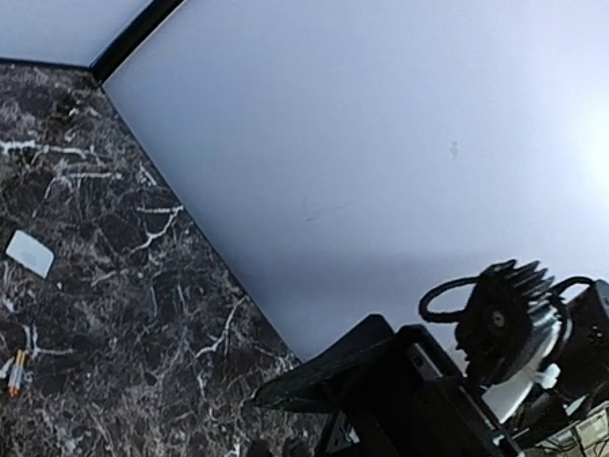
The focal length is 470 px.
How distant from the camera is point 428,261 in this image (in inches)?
28.88

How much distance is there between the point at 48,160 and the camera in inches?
20.05

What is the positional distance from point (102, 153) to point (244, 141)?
243 mm

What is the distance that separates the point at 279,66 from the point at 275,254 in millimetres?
316

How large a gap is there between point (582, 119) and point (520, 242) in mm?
221

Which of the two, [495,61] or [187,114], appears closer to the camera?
[495,61]

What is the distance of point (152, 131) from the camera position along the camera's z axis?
801mm

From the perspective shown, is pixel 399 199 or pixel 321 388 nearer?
pixel 321 388

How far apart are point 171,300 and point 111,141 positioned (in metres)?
0.273

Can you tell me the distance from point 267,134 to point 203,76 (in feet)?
0.509

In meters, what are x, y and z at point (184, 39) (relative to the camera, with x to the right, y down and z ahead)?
(-0.208, -0.332, 0.751)

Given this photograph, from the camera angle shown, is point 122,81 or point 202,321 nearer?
point 202,321

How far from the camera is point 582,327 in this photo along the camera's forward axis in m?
0.226

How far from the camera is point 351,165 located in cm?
73.1

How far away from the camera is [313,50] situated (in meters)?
0.707

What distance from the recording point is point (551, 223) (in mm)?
674

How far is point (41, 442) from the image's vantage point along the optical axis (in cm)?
30.6

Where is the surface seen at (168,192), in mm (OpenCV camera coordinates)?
(-215, -56, 713)

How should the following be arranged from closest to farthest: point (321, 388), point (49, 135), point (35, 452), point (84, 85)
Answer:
1. point (321, 388)
2. point (35, 452)
3. point (49, 135)
4. point (84, 85)

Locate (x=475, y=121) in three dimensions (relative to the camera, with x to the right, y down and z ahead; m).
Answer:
(0.266, -0.163, 0.671)

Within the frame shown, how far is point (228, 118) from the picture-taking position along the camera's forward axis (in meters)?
0.763

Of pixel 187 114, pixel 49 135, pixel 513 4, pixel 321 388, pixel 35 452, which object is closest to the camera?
pixel 321 388

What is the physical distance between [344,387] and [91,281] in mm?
339
